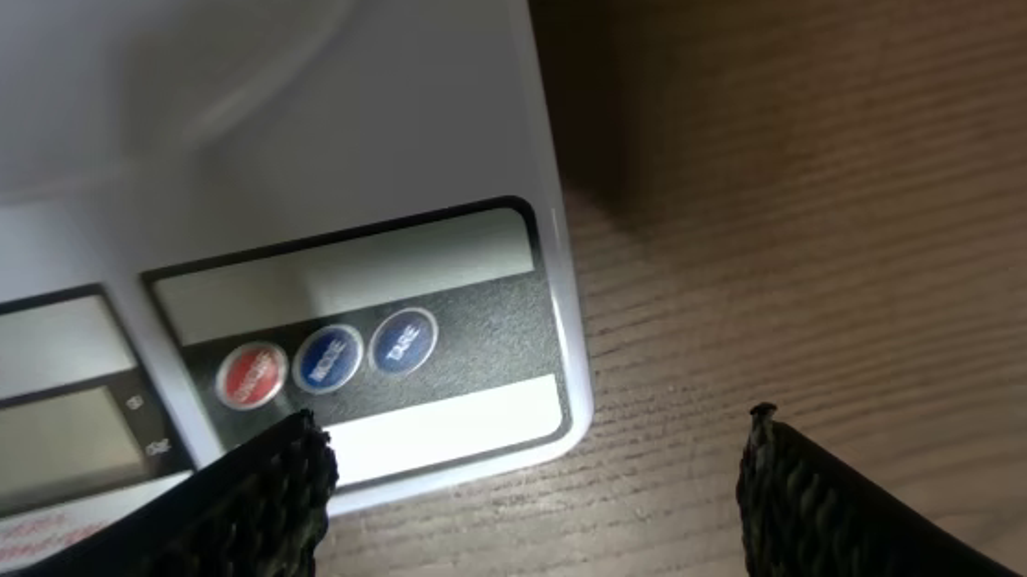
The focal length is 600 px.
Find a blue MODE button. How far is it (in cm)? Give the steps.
Pixel: (402, 343)
Opposite edges: (377, 368), (430, 314)
Apparent span = sqrt((430 - 377)**2 + (368 - 314)**2) = 76 px
True span ~ 1.5 cm
Distance from the camera = focal length * true span / apparent span = 600 * 1.5 / 76 = 11.8 cm
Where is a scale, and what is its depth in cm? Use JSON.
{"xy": [260, 242], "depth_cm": 10.1}
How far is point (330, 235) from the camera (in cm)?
10.3
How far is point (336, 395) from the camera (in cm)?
11.4
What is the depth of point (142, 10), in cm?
7.8
